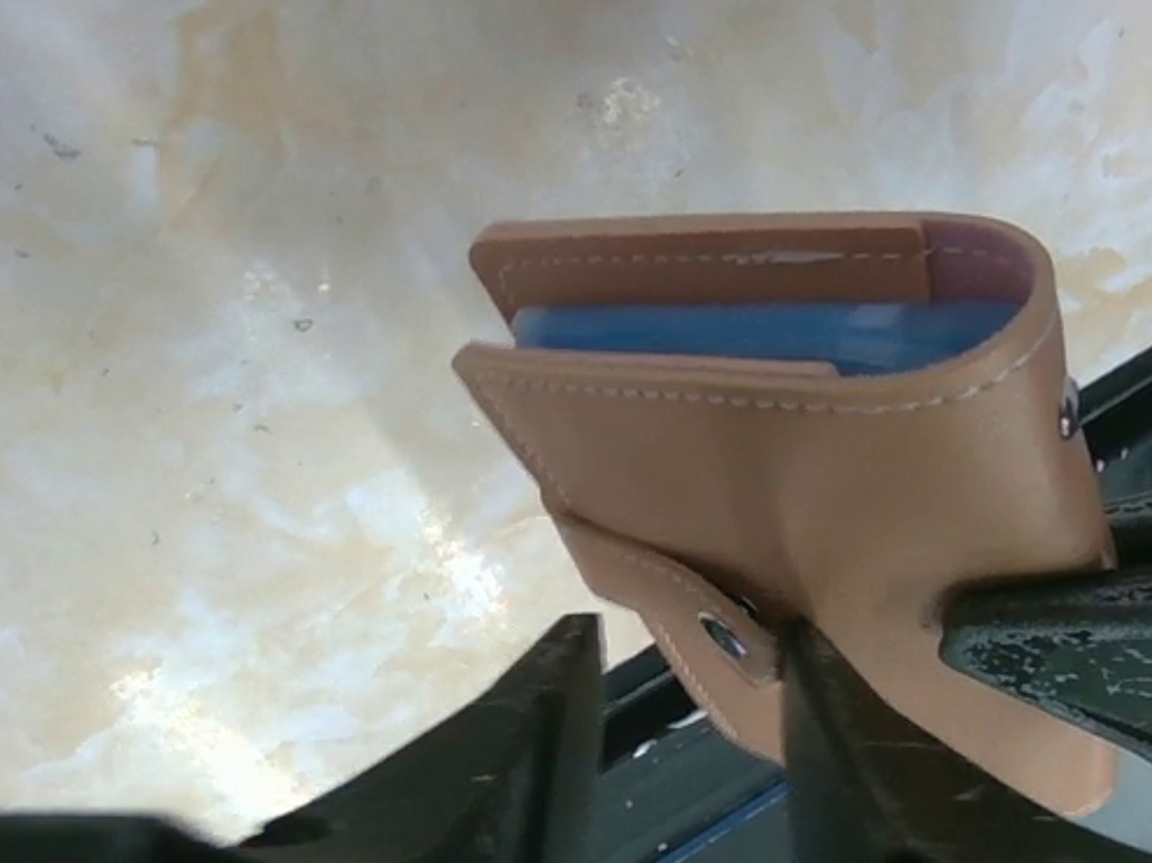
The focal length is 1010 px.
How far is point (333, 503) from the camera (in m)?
0.209
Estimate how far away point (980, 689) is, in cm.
13.9
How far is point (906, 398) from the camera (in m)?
0.097
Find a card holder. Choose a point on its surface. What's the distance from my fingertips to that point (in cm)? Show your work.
Where the fingertips would meet: pixel (682, 650), depth ~ 14.9 cm
Card holder: pixel (771, 489), depth ~ 11.5 cm
Ahead = object depth - fingertip depth = 11.5 - 14.9 = -3.4 cm
Right of the fingertips ~ 1.0 cm
Down from the fingertips ~ -2.3 cm
Total distance = sqrt(ahead**2 + right**2 + down**2) = sqrt((-3.4)**2 + 1.0**2 + (-2.3)**2) = 4.2 cm
